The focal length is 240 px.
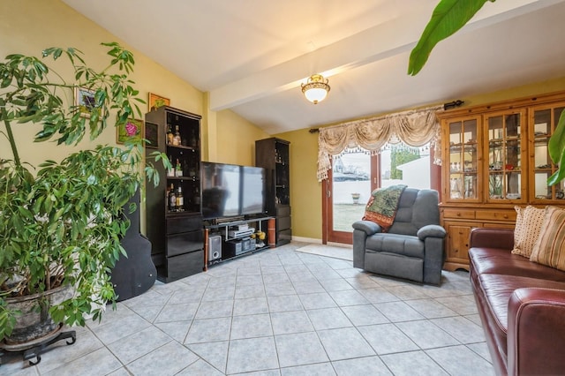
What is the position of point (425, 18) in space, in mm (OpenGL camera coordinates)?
(1221, 1438, -2053)

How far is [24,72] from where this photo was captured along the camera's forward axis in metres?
1.32

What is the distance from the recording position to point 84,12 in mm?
2551

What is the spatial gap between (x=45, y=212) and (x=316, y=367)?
1.68m

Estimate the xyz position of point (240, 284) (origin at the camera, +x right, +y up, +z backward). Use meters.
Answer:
(-0.46, -1.06, -2.65)

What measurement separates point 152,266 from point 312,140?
3.28 metres

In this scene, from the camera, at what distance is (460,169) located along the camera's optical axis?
2.97 meters

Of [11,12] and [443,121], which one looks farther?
[443,121]

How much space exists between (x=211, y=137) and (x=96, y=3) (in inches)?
74.0

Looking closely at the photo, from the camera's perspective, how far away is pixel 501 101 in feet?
8.74

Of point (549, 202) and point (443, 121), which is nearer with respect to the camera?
point (549, 202)

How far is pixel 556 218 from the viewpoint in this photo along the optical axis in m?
1.85

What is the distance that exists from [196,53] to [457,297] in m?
3.85

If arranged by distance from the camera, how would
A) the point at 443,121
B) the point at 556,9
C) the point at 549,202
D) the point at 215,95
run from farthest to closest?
the point at 215,95, the point at 443,121, the point at 549,202, the point at 556,9

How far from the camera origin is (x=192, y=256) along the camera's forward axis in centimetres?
300

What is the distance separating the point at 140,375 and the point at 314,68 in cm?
300

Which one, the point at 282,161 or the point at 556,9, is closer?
the point at 556,9

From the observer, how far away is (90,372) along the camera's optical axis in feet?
4.59

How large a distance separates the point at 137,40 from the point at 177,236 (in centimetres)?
237

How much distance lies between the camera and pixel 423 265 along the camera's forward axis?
2.53 metres

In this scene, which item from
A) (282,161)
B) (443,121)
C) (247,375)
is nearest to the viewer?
(247,375)

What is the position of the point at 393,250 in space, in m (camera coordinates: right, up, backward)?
(1.23, -0.69, -2.69)

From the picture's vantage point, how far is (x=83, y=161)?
1383mm
